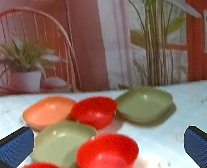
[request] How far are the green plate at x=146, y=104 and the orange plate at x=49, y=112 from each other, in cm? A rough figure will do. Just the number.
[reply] 29
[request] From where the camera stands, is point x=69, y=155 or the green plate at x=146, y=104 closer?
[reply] point x=69, y=155
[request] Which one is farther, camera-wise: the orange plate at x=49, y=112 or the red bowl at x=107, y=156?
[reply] orange plate
